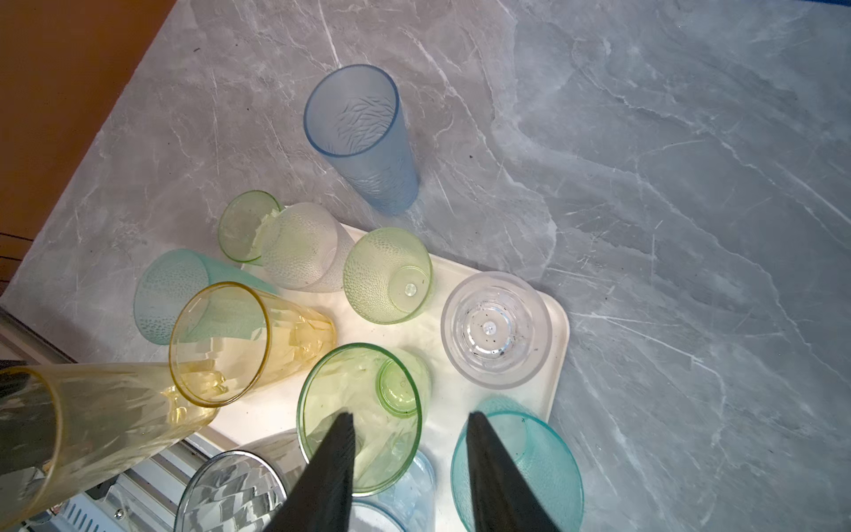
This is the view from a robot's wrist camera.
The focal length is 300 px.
Question: How far should you strafe to line up with the dimpled teal tumbler @ (539,451) in mm? Roughly is fine.
Answer: right by 80 mm

Question: Looking through the gripper camera, what's the vertical distance between the gripper's aim line and the dimpled teal tumbler @ (539,451) in mm? Roughly is fine.
Answer: down by 100 mm

Question: hmm, the tray @ (261,414)... left of my hand or right?
Answer: left

Question: How far is the dimpled teal tumbler @ (539,451) beyond where the jaws currently end, along the gripper axis in mm? Roughly is fine.
Answer: 54 mm

Question: What's the approach-axis offset to the tray @ (261,414) from the fingertips in mm? Roughly is fine.
Answer: 170 mm

